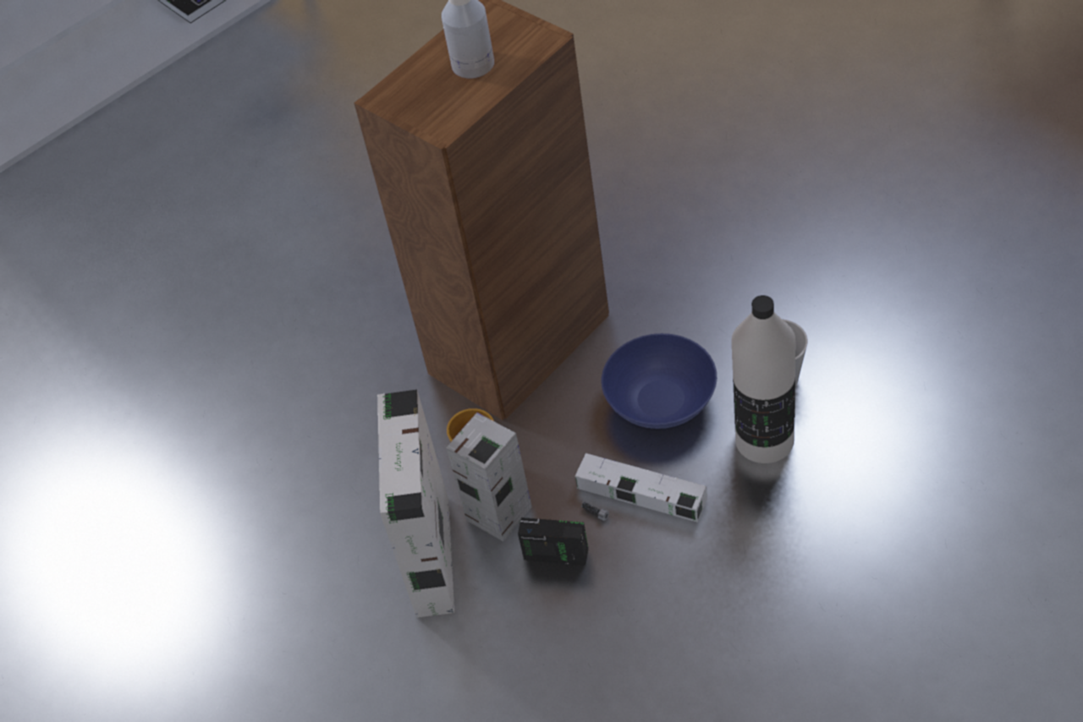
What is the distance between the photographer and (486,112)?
211.3 centimetres

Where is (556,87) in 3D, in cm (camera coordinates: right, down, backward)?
(2.0, -36.8, -221.2)

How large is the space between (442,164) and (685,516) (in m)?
0.639

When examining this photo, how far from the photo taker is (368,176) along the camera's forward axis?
289.8cm

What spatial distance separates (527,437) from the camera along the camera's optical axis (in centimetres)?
250.0

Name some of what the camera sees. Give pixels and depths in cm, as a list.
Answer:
- bottle (764, 384): 227.3 cm

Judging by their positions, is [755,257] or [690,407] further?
[755,257]

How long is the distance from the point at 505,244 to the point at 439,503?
376mm

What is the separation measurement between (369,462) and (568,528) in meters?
0.369

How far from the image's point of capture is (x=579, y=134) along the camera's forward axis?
2.311 m

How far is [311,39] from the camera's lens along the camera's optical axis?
3.152 metres

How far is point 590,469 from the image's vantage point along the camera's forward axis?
2.408 m

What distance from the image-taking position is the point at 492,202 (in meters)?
2.219

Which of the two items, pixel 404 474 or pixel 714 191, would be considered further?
pixel 714 191

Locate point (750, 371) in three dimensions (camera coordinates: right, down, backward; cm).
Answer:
(28.7, 1.5, -226.0)

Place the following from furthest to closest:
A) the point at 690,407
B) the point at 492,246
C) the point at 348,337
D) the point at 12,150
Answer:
1. the point at 12,150
2. the point at 348,337
3. the point at 690,407
4. the point at 492,246

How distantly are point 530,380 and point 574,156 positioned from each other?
0.384 m

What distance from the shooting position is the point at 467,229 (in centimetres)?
220.3
